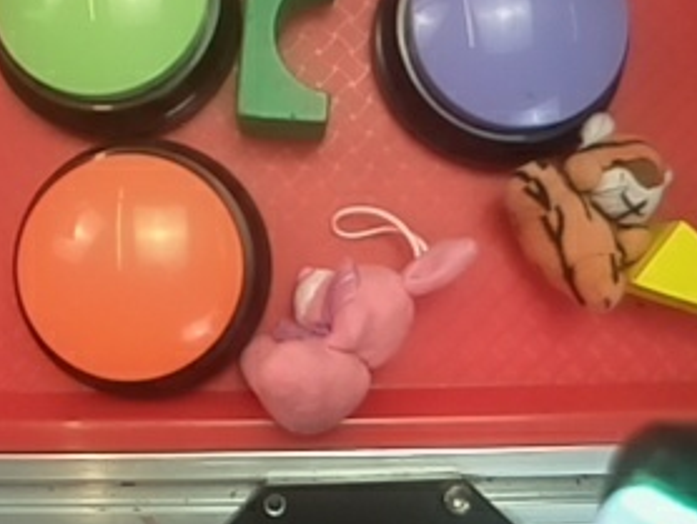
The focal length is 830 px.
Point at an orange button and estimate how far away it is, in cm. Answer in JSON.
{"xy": [131, 264], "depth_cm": 25.7}
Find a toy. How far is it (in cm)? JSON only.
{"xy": [332, 339], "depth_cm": 24.9}
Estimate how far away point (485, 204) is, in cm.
29.0
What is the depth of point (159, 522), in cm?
28.0
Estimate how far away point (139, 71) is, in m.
0.259
